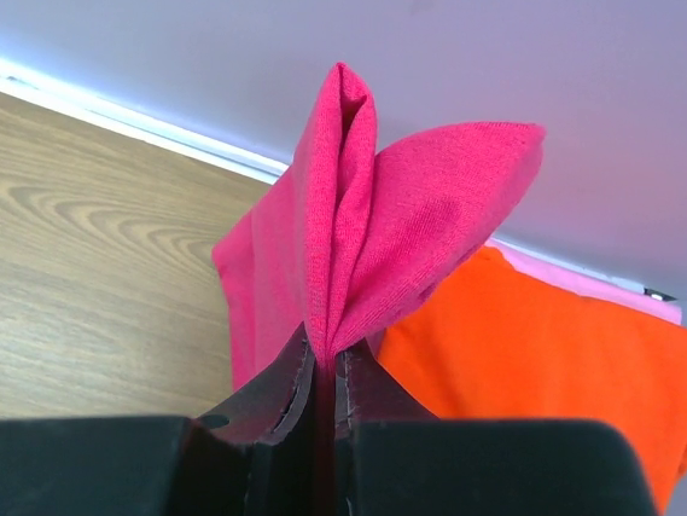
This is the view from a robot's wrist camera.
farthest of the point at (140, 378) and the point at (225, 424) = The point at (140, 378).
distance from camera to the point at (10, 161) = 31 cm.
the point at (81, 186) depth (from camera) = 32 cm.
